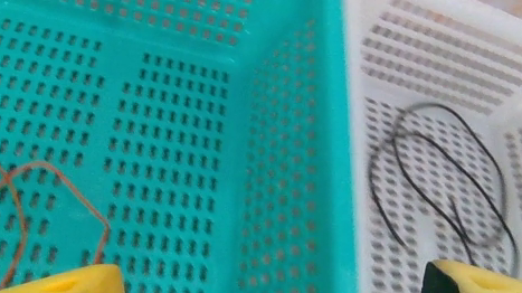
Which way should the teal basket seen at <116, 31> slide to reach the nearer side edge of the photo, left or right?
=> Left.
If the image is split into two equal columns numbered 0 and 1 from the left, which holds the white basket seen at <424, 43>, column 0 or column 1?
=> Column 1.
